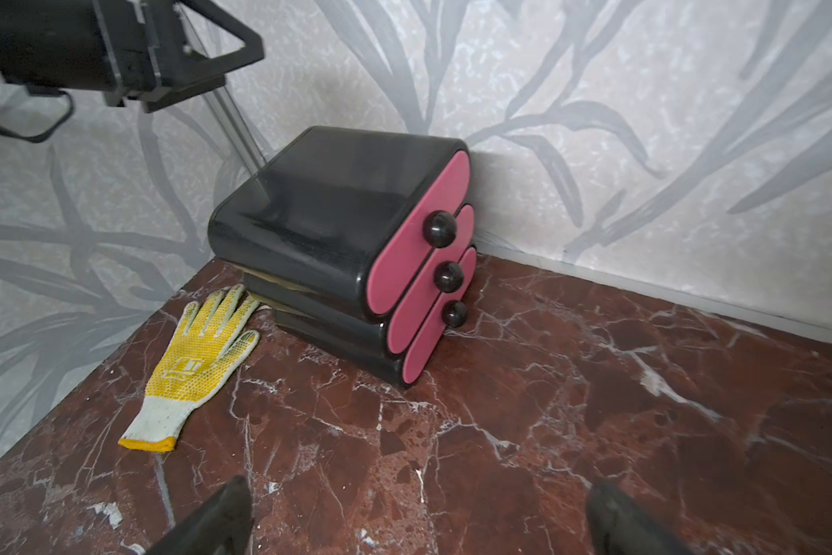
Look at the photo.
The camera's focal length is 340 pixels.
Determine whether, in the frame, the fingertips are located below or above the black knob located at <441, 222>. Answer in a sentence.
The fingertips appear below the black knob located at <441, 222> in the frame.
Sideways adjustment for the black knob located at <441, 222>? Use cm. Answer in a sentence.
Measured sideways from the fingers, the position of the black knob located at <441, 222> is 2.0 cm right.
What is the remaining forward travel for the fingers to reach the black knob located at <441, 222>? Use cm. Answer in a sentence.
Measured along the approach axis, the fingertips are short of the black knob located at <441, 222> by 22.6 cm.
